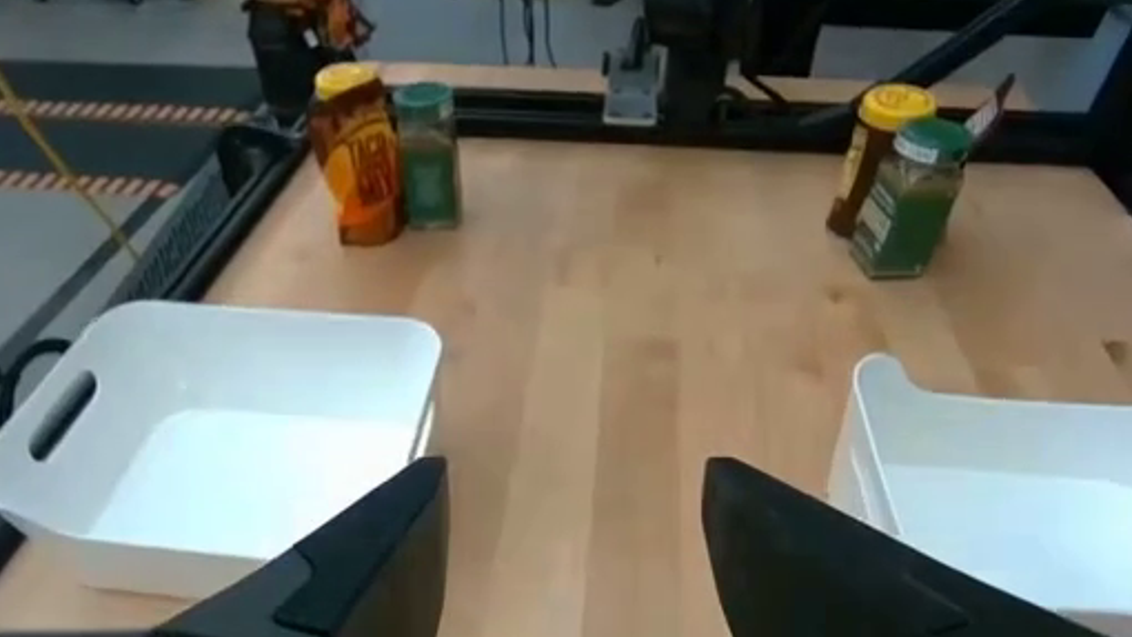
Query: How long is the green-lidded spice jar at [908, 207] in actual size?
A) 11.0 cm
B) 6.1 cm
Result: A
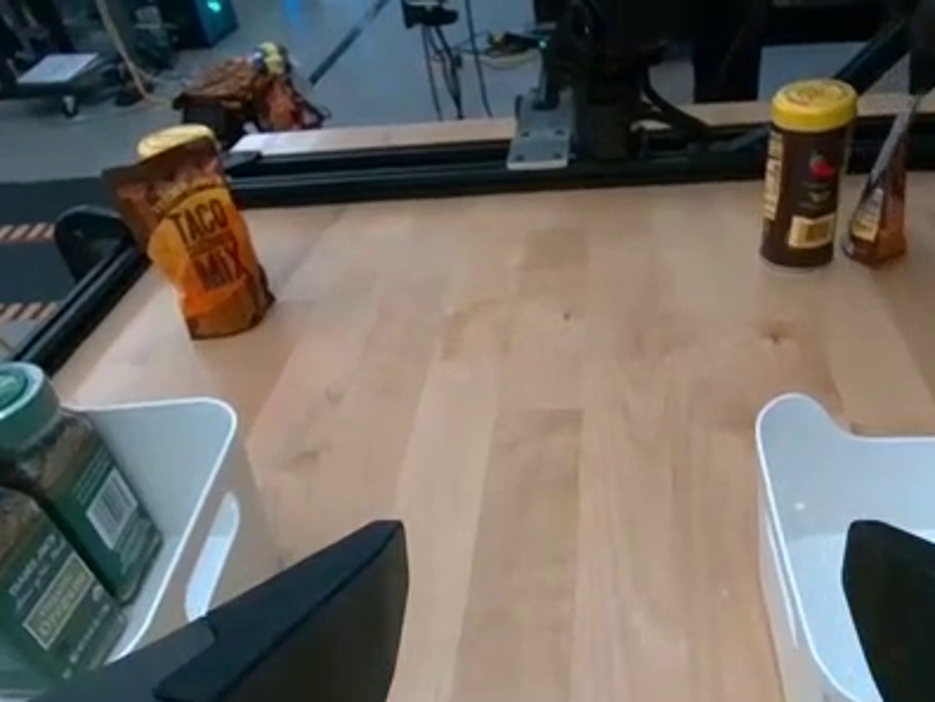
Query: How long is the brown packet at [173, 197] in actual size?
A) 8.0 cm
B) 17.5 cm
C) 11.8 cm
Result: C
